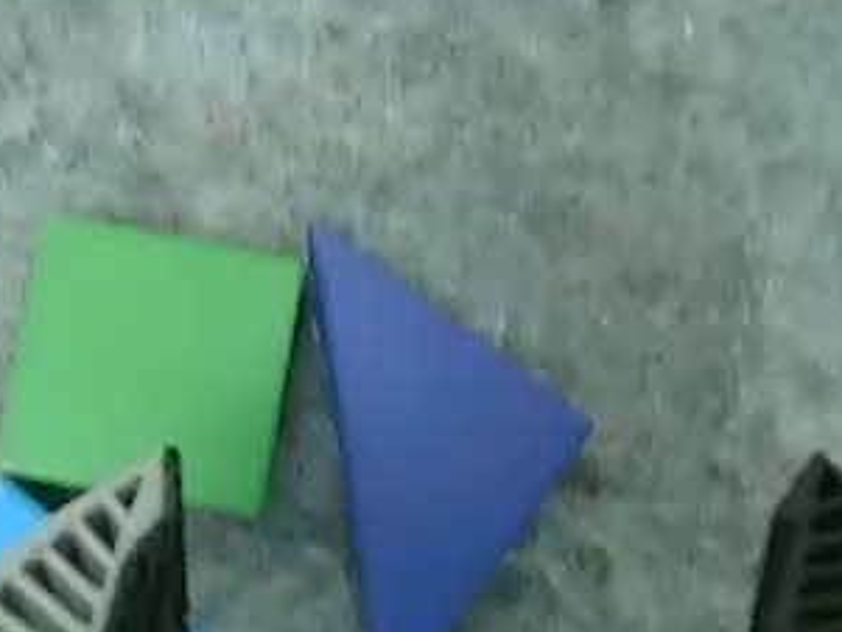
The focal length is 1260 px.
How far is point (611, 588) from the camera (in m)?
0.18
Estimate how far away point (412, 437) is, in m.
0.17
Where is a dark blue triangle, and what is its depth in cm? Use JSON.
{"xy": [429, 440], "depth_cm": 16.8}
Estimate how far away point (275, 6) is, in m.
0.19
